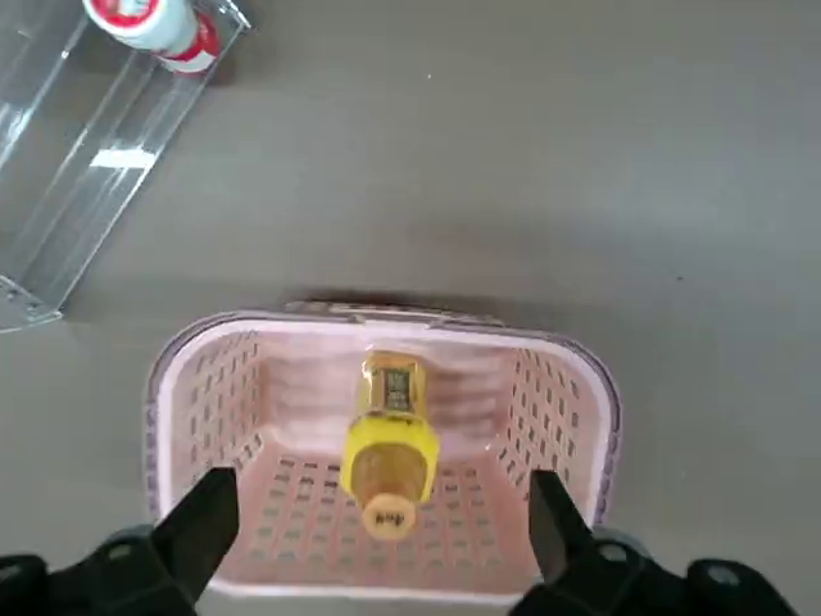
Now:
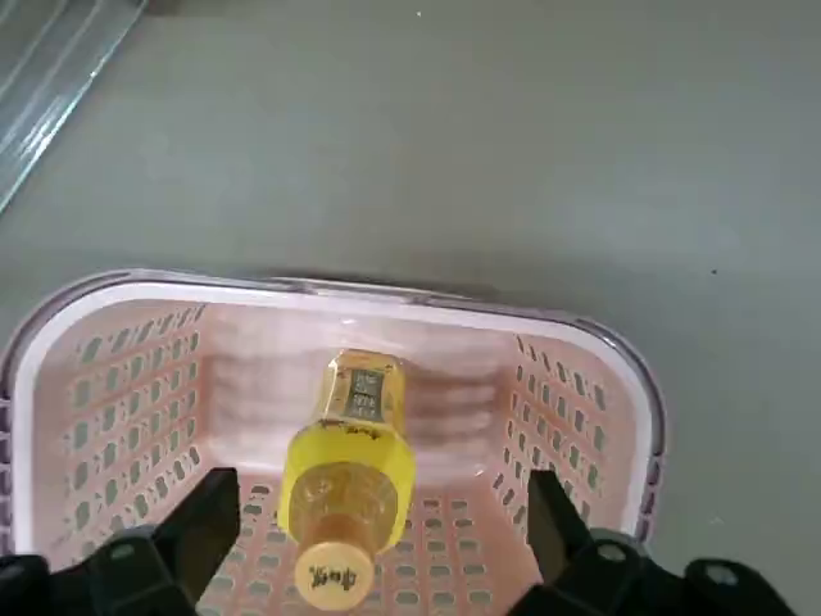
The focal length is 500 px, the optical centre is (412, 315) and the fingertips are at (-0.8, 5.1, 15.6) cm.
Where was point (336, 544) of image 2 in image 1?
[390, 497]
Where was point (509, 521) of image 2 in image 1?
[511, 484]
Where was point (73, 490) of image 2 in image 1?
[190, 465]
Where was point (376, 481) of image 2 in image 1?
[412, 455]
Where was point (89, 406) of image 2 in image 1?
[197, 405]
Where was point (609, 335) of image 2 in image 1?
[580, 349]
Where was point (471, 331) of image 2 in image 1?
[478, 342]
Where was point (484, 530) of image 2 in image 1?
[490, 492]
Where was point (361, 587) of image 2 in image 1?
[407, 524]
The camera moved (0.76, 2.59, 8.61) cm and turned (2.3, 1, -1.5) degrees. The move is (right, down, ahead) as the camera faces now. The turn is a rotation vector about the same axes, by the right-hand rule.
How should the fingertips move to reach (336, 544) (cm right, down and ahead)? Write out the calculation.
In image 1: (390, 497)
Lens distortion: small
Corrected for the turn = (390, 497) rotated by (-2.3, -1, 1.5) degrees = (376, 520)
Disparity in x = 376 − 336 = 40 px
Pixels from centre = 376 − 412 = -36 px
Depth = (focal length × move right − pixels from centre × move ahead) ÷ disparity = (500 × 0.76 − (-36) × 8.61) ÷ 40 = (380 − (-309.96)) ÷ 40 = 689.96 ÷ 40 = 17.2 cm
Right of the camera = (x − centre x) × depth ÷ focal length = (336 − 412) × 17.2 ÷ 500 = -2.6 cm
Down from the camera = (y − centre y) × depth ÷ focal length = (544 − 315) × 17.2 ÷ 500 = 7.9 cm
From the fingertips = (right, down, depth) − fingertips = (-2.6, 7.9, 17.2) − (-0.8, 5.1, 15.6) = (-1.8, 2.8, 1.6) cm
Between the fingers? no
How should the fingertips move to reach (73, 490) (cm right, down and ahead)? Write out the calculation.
In image 1: (190, 465)
Lens distortion: small
Corrected for the turn = (190, 465) rotated by (-2.3, -1, 1.5) degrees = (172, 482)
Disparity in x = 172 − 73 = 99 px
Pixels from centre = 172 − 412 = -240 px
Depth = (focal length × move right − pixels from centre × move ahead) ÷ disparity = (500 × 0.76 − (-240) × 8.61) ÷ 99 = (380 − (-2066.4)) ÷ 99 = 2446.4 ÷ 99 = 24.7 cm
Right of the camera ≈ -17.0 cm
Down from the camera ≈ 8.8 cm
From the fingertips = (right, down, depth) − fingertips = (-17.0, 8.8, 24.7) − (-0.8, 5.1, 15.6) = (-16.2, 3.7, 9.1) cm
Between the fingers? no
